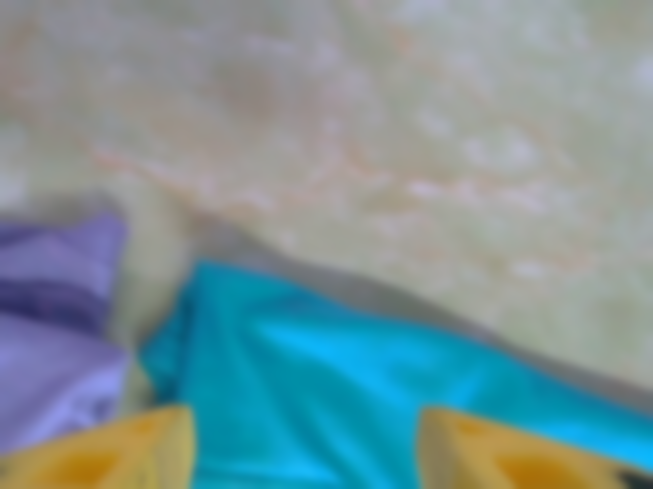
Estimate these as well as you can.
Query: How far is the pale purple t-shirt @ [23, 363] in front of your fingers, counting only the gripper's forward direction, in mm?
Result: Looks like 32 mm.
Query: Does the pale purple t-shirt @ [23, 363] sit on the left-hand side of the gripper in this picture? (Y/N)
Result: Y.
